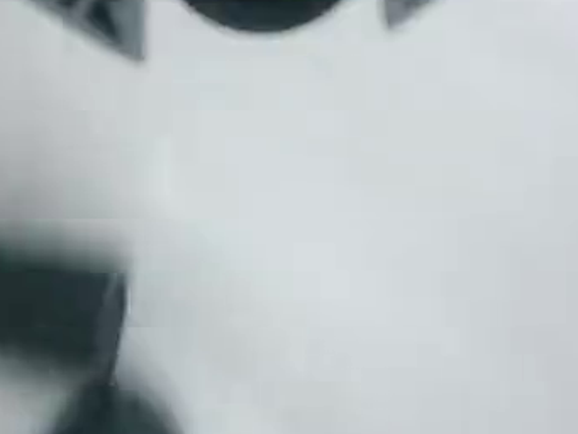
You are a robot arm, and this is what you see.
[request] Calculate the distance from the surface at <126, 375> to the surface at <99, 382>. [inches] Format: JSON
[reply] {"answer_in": 0.3}
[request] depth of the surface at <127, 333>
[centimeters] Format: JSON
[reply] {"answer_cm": 24.6}
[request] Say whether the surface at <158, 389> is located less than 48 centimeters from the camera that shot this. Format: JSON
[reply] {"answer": true}
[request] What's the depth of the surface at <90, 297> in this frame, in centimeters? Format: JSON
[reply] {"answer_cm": 21.9}
